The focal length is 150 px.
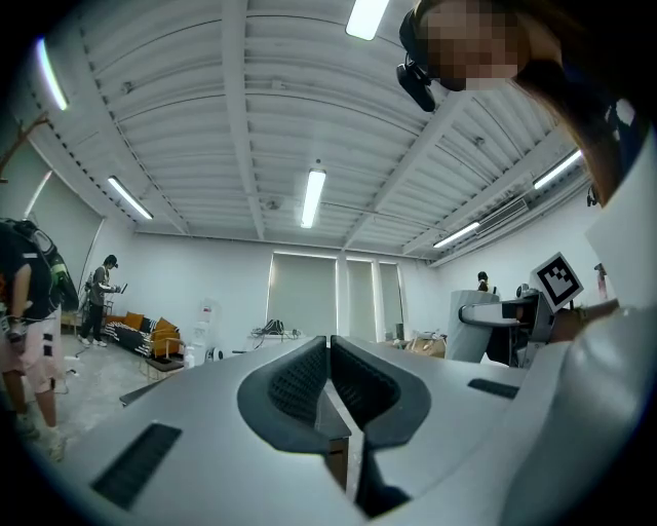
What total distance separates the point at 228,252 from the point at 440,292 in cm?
707.3

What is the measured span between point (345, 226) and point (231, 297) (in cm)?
327.4

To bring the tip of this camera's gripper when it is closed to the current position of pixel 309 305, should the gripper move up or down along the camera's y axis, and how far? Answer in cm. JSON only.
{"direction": "down", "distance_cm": 107.9}

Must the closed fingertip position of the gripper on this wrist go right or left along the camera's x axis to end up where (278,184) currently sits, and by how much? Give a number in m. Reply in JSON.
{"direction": "left", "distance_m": 0.863}

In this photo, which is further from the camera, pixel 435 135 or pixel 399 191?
pixel 399 191

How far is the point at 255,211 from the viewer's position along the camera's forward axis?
2.706 m

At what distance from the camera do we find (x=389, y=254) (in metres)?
4.586

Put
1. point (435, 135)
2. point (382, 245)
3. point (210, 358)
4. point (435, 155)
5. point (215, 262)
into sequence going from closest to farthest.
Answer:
1. point (435, 135)
2. point (435, 155)
3. point (210, 358)
4. point (215, 262)
5. point (382, 245)

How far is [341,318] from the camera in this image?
153.73 inches

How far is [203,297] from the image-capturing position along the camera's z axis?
10.374 ft

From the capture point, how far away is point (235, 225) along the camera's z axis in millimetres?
3528

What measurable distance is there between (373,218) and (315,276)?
2.107 meters

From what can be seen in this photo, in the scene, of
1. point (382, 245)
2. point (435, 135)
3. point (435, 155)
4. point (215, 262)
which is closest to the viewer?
point (435, 135)

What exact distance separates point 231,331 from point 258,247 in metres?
2.230

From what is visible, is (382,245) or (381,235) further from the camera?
(382,245)

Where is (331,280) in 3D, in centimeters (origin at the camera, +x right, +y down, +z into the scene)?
(4.6, 53.6, 423.6)

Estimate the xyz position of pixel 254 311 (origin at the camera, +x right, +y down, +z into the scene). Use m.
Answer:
(-1.806, 1.207, 3.412)

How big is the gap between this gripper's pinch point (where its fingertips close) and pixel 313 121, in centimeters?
217.9

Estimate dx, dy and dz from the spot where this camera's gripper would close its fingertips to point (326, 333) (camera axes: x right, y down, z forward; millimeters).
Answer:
(-70, 1780, 3631)

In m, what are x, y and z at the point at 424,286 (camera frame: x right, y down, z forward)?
(3.302, 0.854, 4.867)

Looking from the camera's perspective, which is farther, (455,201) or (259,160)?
(455,201)

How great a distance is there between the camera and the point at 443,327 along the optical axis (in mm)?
4544

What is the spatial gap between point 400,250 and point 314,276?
2855 mm

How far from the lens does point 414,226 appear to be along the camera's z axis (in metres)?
3.557

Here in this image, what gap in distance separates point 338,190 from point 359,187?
37.8 cm

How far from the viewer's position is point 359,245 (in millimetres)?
4397

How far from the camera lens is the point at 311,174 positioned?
5.778ft
